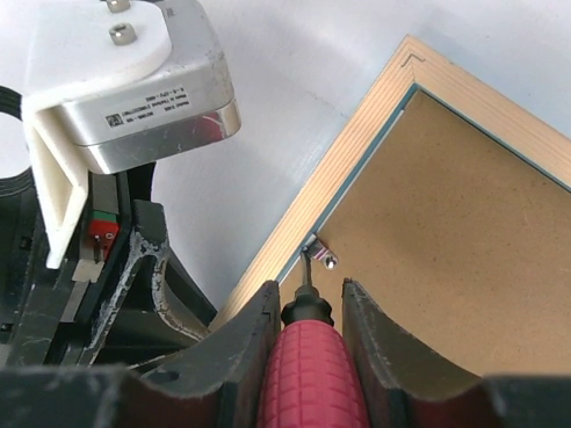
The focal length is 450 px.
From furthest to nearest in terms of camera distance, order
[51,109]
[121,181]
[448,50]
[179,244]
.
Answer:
[179,244]
[448,50]
[121,181]
[51,109]

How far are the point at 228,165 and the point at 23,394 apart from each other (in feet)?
0.721

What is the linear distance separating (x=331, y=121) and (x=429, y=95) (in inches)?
1.98

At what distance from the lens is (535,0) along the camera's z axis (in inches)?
7.38

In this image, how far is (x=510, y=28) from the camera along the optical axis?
0.191 metres

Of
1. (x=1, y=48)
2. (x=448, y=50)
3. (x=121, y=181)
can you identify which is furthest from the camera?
(x=1, y=48)

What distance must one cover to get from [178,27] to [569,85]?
0.160m

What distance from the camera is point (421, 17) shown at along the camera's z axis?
0.206m

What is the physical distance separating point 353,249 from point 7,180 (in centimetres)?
14.0

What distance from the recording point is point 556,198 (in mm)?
178

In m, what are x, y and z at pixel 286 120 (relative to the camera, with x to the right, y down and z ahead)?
(0.001, -0.048, 0.235)

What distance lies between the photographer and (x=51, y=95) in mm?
100

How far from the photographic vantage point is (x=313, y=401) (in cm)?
8.5

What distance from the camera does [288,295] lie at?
0.229m

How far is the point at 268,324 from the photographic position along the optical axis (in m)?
0.107

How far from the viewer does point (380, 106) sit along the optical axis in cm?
19.7

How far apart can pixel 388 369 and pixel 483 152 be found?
0.140 metres

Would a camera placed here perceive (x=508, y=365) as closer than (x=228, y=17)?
Yes

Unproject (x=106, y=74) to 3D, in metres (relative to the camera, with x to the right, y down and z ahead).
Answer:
(-0.038, -0.030, 0.101)

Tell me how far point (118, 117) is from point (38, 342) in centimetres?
8.4

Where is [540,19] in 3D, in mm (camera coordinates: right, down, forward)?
(107, -82, 187)

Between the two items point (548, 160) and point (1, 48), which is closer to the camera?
point (548, 160)

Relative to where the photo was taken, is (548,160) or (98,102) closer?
(98,102)
